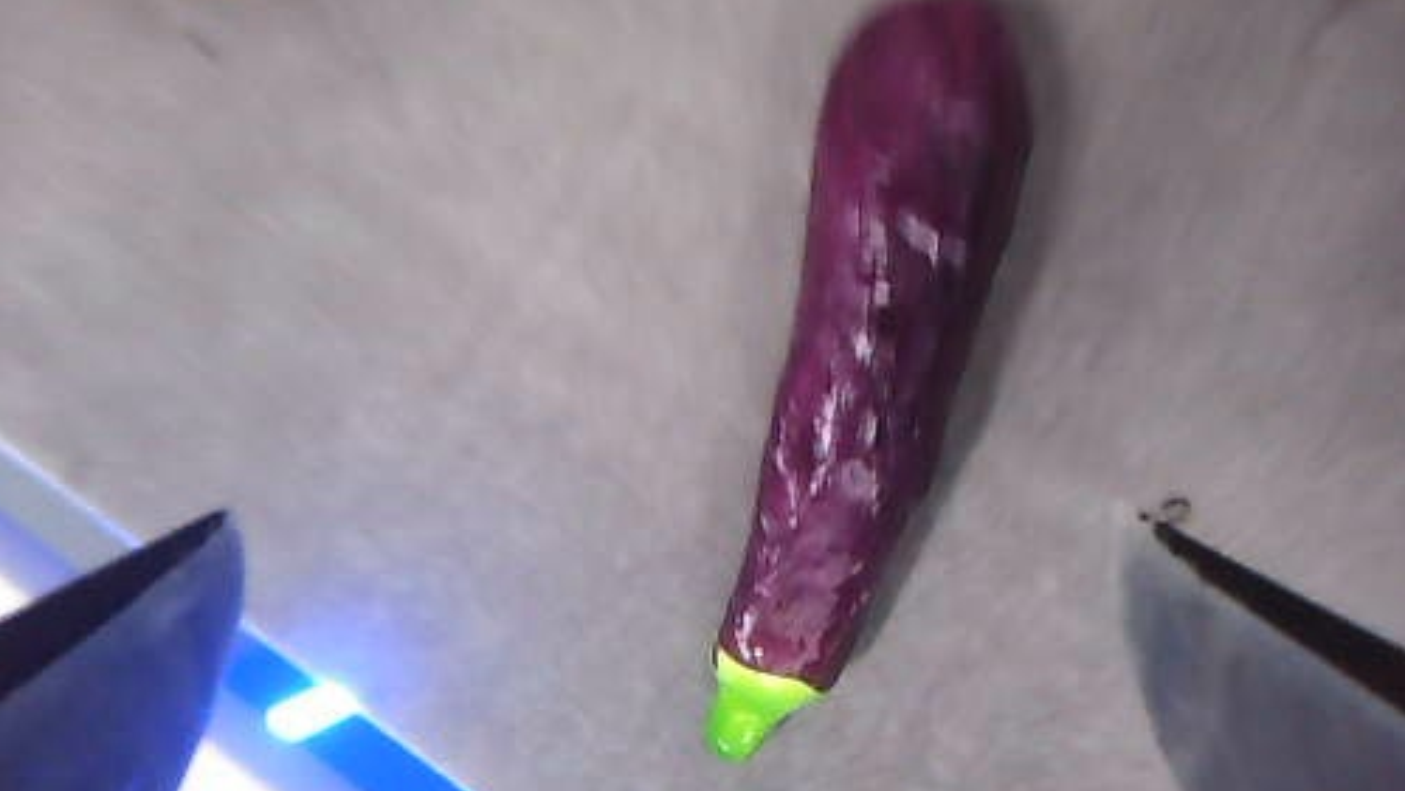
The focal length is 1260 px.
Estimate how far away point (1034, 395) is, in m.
0.274
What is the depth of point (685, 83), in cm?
28.7
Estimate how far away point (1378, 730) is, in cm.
7.8
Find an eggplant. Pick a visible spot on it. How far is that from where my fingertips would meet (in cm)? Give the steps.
Where the fingertips would meet: at (694, 545), depth ≈ 13.4 cm
Eggplant: at (927, 114), depth ≈ 24.6 cm
Ahead = object depth - fingertip depth = 24.6 - 13.4 = 11.2 cm
Right of the fingertips ≈ 4.5 cm
Down from the fingertips ≈ -6.2 cm
Distance = sqrt(ahead^2 + right^2 + down^2) = sqrt(11.2^2 + 4.5^2 + (-6.2)^2) = 13.6 cm
